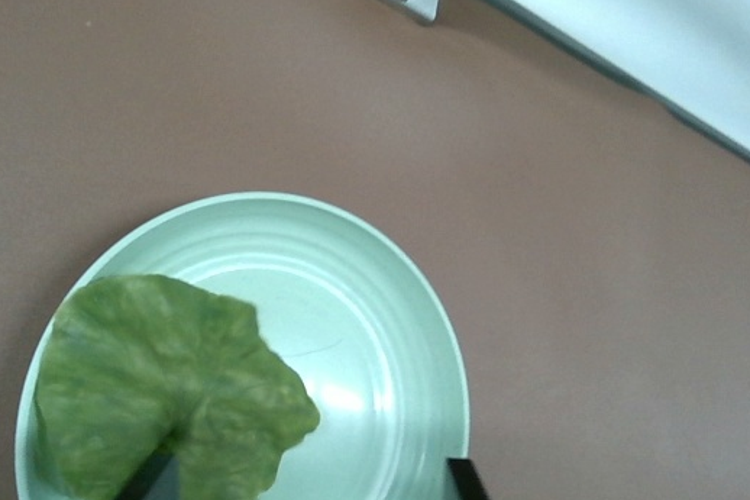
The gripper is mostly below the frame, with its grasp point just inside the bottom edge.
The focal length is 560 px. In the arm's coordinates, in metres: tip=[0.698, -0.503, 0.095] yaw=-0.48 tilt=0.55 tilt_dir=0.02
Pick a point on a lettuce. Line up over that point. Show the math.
Lettuce: at (154, 363)
Where the gripper would land: (240, 464)
Gap right in the picture: about -0.035 m
Gap up in the picture: about 0.039 m
Picture right, in the arm's axes = (cos(yaw), sin(yaw)) = (cos(-0.48), sin(-0.48)) = (0.887, -0.462)
Picture up, in the arm's axes = (-sin(yaw), cos(yaw)) = (0.462, 0.887)
Move = gap right * picture right + gap up * picture up = -0.035 * (0.887, -0.462) + 0.039 * (0.462, 0.887) = (-0.013, 0.051) m
Target = tip + move = (0.698, -0.503) + (-0.013, 0.051) = (0.685, -0.452) m
Length of the move = sqrt((-0.013)^2 + 0.051^2) = 0.053 m
Lined up before moving (within 0.02 m)? 0.053 >= 0.02, so no
